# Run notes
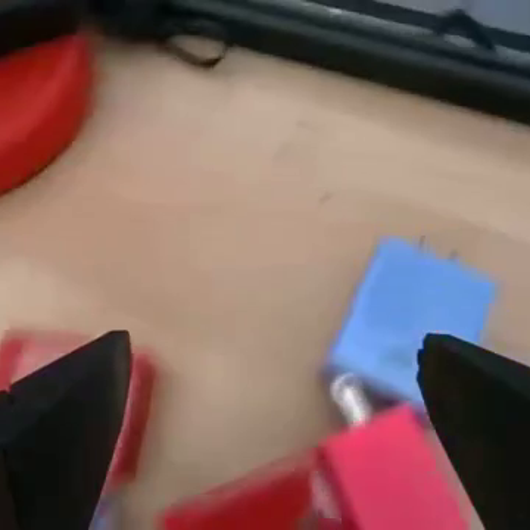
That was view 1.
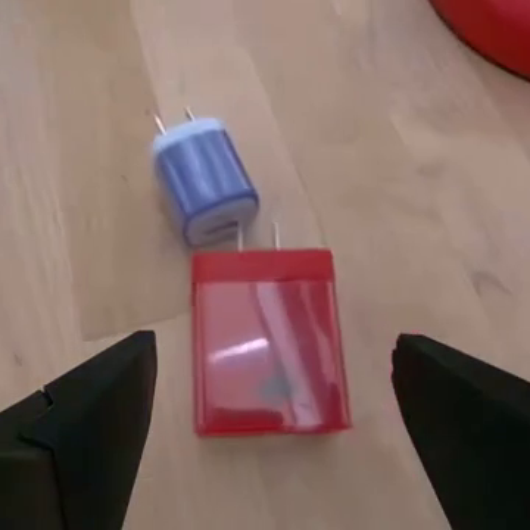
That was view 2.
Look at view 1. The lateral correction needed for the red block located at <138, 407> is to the left.
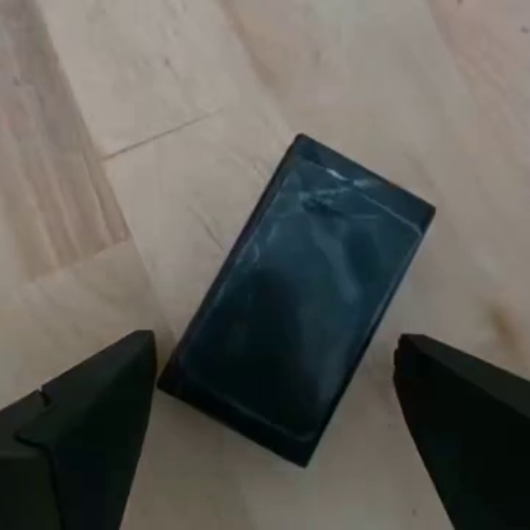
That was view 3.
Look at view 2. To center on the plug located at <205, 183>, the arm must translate left.
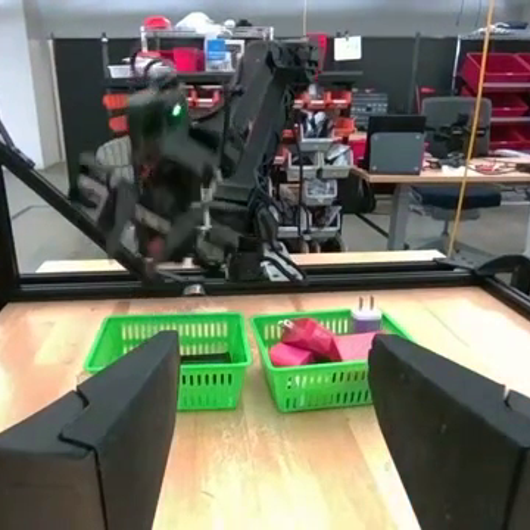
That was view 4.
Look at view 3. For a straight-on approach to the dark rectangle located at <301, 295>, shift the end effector 0.4 cm to the right and 1.7 cm up.
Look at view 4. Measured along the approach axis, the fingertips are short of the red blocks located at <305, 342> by 32.9 cm.
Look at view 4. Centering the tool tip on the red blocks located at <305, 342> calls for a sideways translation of 6.9 cm to the right.
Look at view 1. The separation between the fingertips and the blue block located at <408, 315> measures 7.8 cm.
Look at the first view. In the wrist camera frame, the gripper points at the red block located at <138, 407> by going down.
